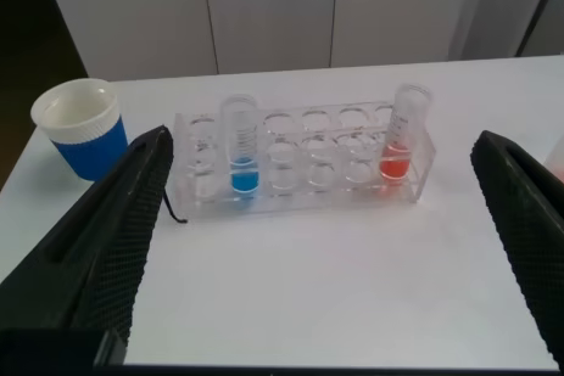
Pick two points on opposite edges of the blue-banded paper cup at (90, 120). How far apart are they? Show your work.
Physical size ≈ 7.3 cm
Edges: (57, 148), (117, 98)
Size in pixels = sqrt((117 - 57)^2 + (148 - 98)^2) = 78 px
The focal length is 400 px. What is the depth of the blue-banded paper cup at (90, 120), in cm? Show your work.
Distance = focal length * physical size / size in pixels = 400 * 7.3 / 78 = 37.4 cm
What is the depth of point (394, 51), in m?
1.212
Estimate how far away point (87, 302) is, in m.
0.069
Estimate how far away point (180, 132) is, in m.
0.377
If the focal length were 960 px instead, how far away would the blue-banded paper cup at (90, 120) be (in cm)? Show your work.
Distance = focal length * physical size / size in pixels = 960 * 7.3 / 78 = 89.8 cm
